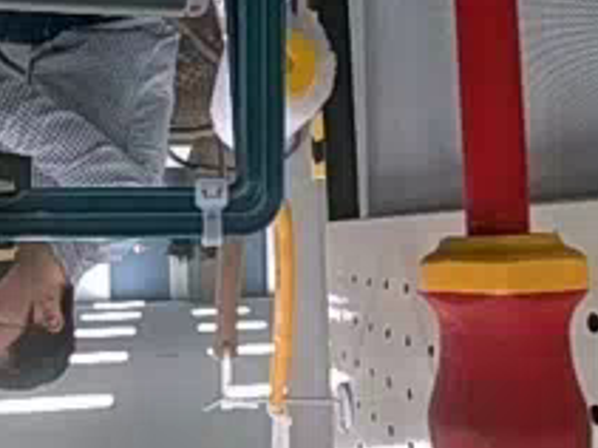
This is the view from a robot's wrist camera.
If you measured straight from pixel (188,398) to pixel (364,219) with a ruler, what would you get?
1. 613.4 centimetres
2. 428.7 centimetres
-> 2.
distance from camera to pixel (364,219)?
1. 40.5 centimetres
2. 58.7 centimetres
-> 1.
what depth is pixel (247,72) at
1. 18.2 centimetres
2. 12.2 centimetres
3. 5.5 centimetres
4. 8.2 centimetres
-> 2.
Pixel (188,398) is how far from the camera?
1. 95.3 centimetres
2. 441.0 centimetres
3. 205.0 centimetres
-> 2.
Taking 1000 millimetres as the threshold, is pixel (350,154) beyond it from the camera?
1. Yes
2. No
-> 2.
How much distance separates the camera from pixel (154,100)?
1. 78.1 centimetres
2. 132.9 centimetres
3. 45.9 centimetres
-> 2.
